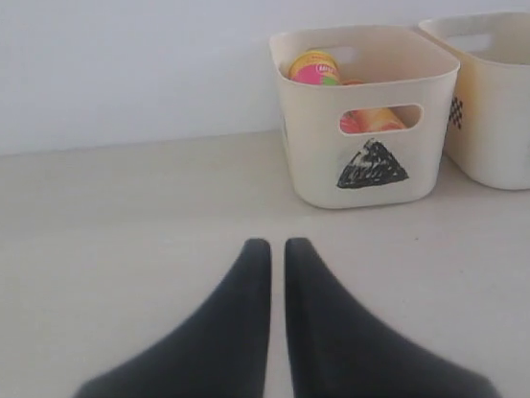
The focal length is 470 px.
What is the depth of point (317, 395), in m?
0.05
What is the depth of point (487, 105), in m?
0.47
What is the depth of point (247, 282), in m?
0.09
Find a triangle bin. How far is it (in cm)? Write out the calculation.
Pixel: (309, 151)
Edge pixels: (283, 123), (449, 108)
Span in the image = sqrt((449 - 283)**2 + (123 - 108)**2) = 167 px
Real span ~ 16.1 cm
Depth = focal length * real span / span in the image = 470 * 16.1 / 167 = 45.3 cm
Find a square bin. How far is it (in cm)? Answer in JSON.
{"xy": [497, 135], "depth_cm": 48.1}
